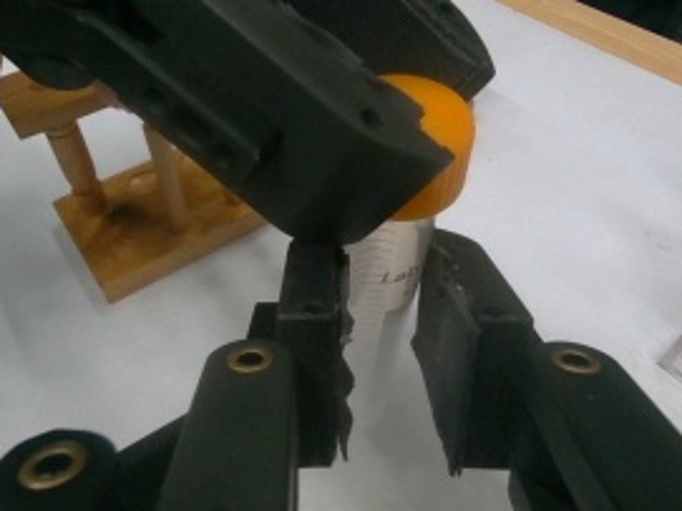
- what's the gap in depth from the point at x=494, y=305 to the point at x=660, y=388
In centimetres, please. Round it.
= 15
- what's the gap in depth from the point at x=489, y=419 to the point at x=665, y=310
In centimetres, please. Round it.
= 17
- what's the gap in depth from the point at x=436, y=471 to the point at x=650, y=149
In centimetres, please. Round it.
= 13
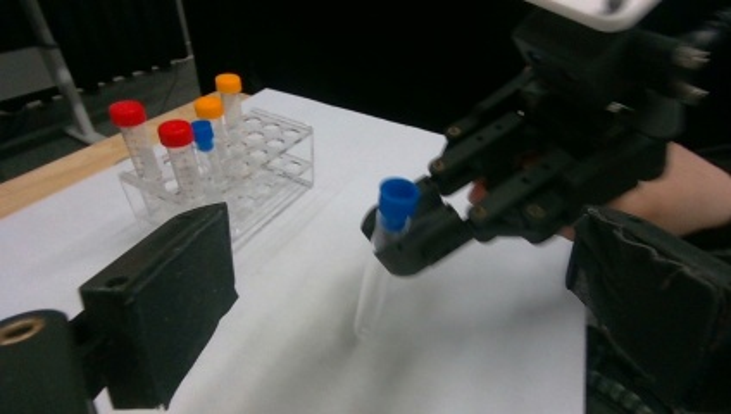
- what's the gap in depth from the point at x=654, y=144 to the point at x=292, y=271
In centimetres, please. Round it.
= 18
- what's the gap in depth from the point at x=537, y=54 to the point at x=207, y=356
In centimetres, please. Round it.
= 11
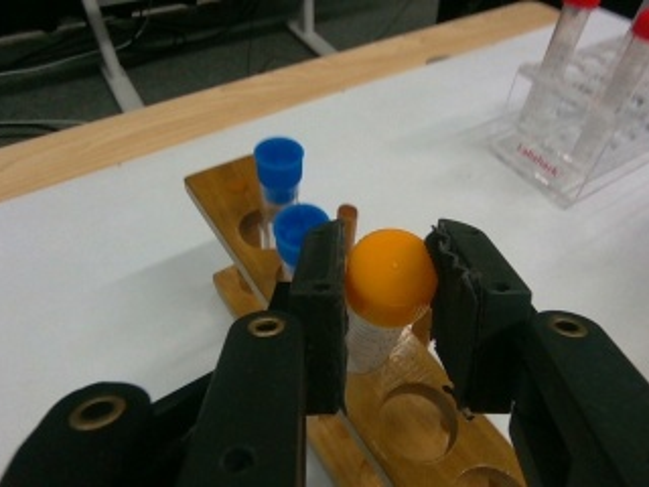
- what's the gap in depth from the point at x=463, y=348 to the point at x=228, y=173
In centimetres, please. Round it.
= 12
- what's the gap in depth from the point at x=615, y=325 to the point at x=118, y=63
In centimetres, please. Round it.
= 126
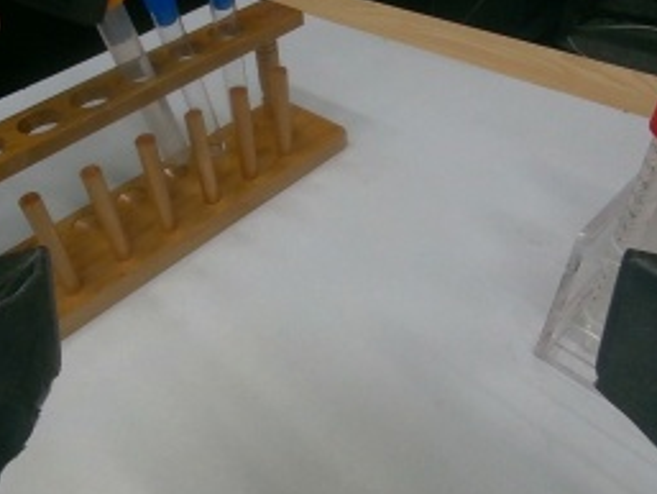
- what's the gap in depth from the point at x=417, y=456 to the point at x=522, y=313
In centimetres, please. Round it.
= 5
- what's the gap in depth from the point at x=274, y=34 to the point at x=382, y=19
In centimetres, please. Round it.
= 24
